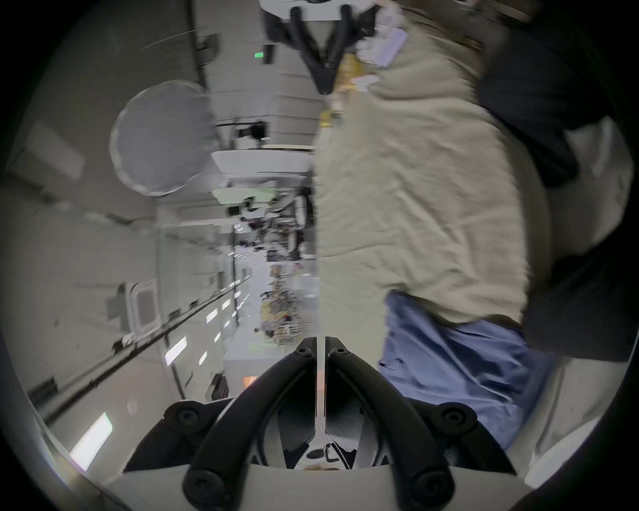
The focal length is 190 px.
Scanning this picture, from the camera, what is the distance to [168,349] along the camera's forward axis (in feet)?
10.416

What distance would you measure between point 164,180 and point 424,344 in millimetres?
1699

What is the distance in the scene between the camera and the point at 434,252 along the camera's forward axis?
1.026 ft

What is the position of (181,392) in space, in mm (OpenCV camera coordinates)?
(-3836, 3776, 3420)

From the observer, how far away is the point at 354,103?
529 mm

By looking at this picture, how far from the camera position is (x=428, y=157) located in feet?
0.974

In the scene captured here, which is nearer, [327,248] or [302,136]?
[327,248]

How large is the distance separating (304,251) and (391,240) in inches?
129.29

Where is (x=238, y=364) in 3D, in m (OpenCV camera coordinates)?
(-3.164, 4.187, 6.140)

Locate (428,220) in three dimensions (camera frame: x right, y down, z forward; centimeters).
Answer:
(20.7, -6.9, 32.2)

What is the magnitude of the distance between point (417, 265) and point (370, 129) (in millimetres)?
417

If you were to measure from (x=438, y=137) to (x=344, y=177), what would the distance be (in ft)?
1.466

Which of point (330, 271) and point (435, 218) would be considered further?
point (330, 271)

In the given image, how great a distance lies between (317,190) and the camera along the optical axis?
43.00 inches

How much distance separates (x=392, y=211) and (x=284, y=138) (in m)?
1.191

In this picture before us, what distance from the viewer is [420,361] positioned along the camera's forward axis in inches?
13.11

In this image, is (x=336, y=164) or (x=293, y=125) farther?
(x=293, y=125)

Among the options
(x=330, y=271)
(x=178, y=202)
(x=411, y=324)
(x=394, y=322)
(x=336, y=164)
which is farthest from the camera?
(x=178, y=202)

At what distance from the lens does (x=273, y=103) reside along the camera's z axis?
85.2 cm

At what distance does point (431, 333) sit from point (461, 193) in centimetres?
25.7

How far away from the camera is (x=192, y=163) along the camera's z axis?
3.782ft

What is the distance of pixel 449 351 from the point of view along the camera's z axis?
26.3 cm

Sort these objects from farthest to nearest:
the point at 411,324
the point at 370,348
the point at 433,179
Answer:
the point at 370,348
the point at 411,324
the point at 433,179
